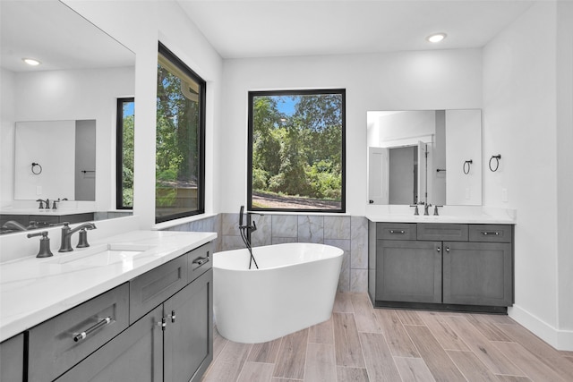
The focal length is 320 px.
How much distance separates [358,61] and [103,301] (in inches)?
138

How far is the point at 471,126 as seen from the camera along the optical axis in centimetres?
348

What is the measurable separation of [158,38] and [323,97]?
1960 mm

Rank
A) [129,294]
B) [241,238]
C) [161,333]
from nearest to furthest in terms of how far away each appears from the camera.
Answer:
[129,294]
[161,333]
[241,238]

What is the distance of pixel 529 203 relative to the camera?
8.82ft

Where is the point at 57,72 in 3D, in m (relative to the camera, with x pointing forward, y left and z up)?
(1.53, 1.11, 0.57)

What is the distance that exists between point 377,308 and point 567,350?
1425 millimetres

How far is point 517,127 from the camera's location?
284 cm

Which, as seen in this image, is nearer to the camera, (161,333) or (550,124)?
(161,333)

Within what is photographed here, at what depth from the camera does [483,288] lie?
9.82 ft

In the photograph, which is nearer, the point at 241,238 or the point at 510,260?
the point at 510,260

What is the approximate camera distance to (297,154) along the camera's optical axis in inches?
150

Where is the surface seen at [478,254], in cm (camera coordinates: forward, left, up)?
(300, -183, -60)

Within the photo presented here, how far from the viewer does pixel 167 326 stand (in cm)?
142

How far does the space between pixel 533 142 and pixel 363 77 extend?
5.84 ft

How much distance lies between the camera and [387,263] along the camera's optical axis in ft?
10.2

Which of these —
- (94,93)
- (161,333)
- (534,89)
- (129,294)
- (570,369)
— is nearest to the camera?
(129,294)

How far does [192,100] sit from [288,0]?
140 centimetres

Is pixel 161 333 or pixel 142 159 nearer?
pixel 161 333

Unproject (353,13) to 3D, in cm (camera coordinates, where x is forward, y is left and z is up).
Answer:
(278, -59, 156)

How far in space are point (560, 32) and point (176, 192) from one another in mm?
3405

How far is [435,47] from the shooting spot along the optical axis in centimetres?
346

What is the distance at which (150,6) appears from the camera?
2.27m
